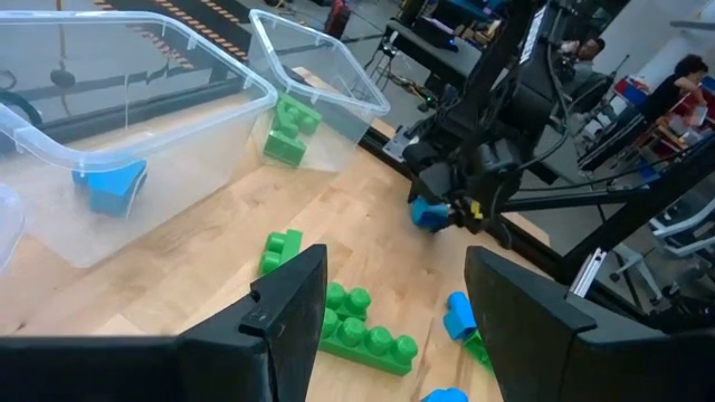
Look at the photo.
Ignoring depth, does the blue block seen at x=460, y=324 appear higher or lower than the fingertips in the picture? lower
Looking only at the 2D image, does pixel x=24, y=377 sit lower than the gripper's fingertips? yes
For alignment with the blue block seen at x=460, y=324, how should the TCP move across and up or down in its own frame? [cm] right: 12.2 cm and down: 25.6 cm
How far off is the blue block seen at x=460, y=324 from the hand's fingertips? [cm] 41.3 cm
